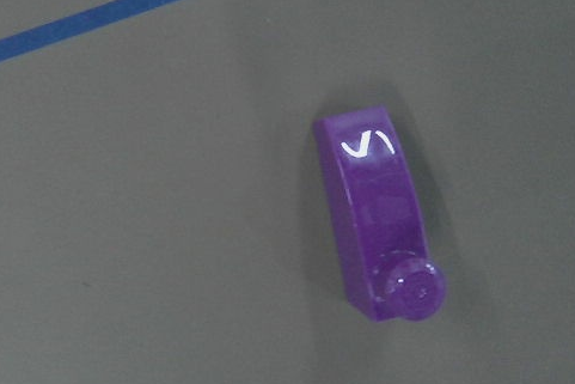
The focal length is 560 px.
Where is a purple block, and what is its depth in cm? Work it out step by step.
Pixel: (392, 280)
Opposite edges: (357, 112), (401, 318)
Size in pixels = sqrt((401 - 357)^2 + (318 - 112)^2) = 211 px
Physical size: about 9.5 cm
Distance = focal length * physical size / size in pixels = 560 * 9.5 / 211 = 25.2 cm
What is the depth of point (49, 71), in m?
0.270
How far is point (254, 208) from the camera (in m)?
0.281
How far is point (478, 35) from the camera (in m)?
0.291
